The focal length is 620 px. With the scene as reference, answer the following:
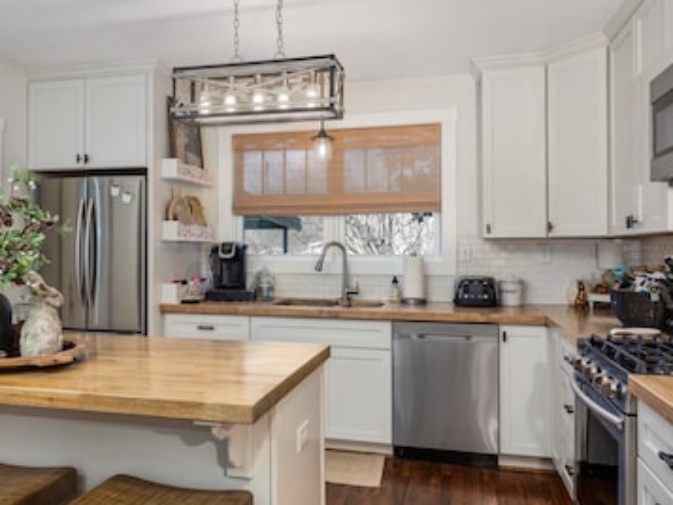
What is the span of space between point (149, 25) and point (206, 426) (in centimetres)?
248

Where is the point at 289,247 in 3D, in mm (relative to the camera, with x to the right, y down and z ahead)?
(-363, -30, 4606)

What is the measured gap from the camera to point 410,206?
14.2ft

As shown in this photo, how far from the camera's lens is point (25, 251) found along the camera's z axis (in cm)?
178

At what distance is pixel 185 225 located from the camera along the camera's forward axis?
13.5 feet

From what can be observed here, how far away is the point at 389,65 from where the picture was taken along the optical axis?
13.4 ft

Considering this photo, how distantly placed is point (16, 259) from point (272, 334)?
2225 mm

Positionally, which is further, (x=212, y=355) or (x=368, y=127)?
(x=368, y=127)

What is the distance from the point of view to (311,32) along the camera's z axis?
11.3 feet

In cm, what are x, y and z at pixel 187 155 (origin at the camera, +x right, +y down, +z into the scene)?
(-105, -68, 430)

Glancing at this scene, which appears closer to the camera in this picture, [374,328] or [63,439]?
[63,439]

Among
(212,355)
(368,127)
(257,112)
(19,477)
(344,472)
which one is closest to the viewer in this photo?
(19,477)

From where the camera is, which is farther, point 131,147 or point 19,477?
point 131,147

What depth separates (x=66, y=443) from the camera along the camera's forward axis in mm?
1819

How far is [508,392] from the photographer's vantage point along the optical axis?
3559 millimetres

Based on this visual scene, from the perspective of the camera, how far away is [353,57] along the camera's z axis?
3912 mm

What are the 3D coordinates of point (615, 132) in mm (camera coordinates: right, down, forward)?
(1504, -643, 3480)

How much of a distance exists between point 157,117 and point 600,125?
8.83 feet

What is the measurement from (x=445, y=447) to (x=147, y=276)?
7.01ft

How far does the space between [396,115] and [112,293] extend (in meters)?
2.27

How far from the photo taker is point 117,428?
1.78 metres

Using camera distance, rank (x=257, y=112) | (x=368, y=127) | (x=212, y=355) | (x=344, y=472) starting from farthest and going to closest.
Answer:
(x=368, y=127) > (x=344, y=472) > (x=257, y=112) > (x=212, y=355)

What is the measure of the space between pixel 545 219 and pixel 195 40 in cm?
235
